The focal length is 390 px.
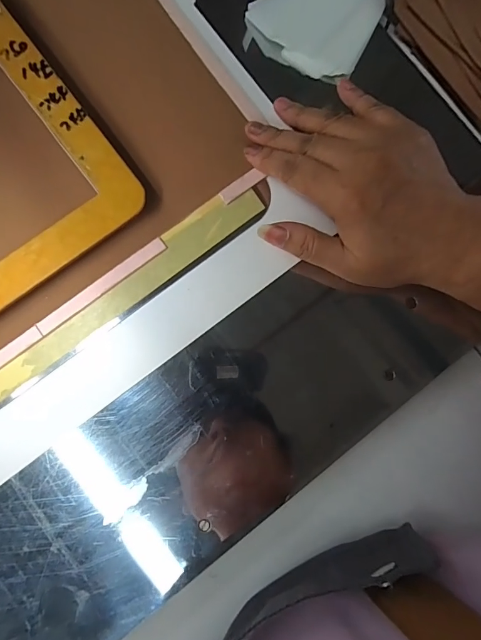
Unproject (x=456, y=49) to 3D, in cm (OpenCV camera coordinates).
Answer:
(16.0, -20.1, 30.0)

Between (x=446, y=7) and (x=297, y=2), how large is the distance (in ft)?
0.364

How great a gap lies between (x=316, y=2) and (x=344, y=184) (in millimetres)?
166

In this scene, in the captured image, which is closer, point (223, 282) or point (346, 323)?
point (223, 282)

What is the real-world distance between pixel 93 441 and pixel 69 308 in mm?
89

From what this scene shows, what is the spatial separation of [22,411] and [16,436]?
16mm

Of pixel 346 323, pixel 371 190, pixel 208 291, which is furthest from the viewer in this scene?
pixel 346 323

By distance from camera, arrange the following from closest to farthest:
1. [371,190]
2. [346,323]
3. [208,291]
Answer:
[371,190]
[208,291]
[346,323]

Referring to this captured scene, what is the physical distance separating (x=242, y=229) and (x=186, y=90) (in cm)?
11.3

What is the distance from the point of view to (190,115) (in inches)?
11.23

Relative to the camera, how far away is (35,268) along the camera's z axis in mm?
236

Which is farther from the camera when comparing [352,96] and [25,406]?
[352,96]

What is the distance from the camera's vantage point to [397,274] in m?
0.256

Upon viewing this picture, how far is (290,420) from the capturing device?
0.540 metres

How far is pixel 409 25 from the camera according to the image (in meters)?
0.309

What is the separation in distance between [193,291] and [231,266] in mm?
32

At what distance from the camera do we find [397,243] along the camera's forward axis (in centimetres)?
24.2

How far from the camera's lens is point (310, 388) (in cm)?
53.4

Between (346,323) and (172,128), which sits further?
(346,323)

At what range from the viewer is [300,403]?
0.538 meters

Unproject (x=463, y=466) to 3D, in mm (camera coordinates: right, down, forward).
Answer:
(167, 110, 292)

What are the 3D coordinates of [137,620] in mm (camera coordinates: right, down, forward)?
(-65, 190, 234)

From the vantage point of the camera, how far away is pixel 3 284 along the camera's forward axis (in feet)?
0.763
